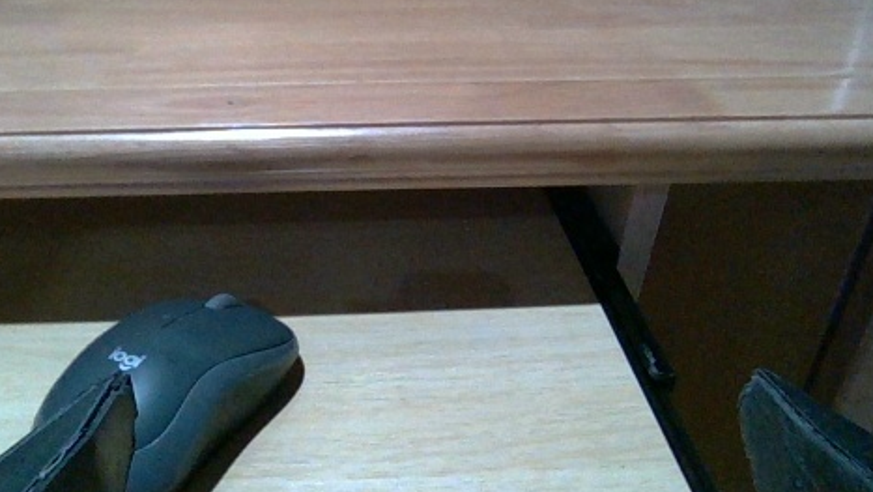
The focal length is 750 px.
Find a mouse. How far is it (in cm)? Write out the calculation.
Pixel: (174, 375)
Opposite edges: (112, 326), (221, 434)
Span in the image = √((221 - 112)² + (434 - 326)²) = 153 px
Real span ≈ 4.9 cm
Distance = focal length · real span / span in the image = 750 · 4.9 / 153 = 24.0 cm
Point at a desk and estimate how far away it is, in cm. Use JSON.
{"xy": [427, 0], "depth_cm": 43.1}
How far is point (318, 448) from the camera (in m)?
0.240
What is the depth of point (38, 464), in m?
0.079
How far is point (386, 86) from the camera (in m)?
0.302
